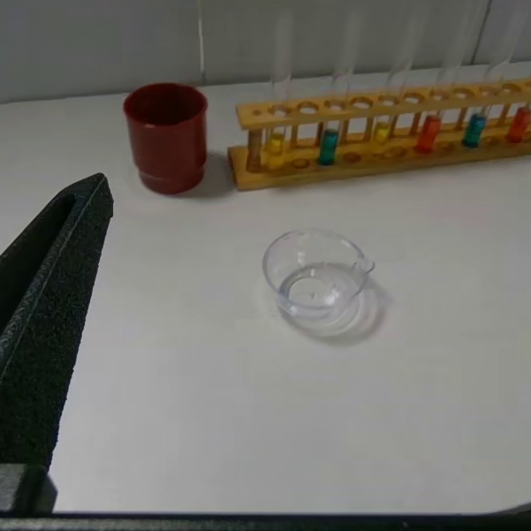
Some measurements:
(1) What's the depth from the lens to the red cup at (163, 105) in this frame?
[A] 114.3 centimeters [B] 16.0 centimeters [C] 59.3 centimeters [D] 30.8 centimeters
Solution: C
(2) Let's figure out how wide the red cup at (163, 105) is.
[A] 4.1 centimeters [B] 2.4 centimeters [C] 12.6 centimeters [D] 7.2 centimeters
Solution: D
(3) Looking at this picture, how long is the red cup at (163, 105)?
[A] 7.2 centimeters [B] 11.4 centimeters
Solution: B
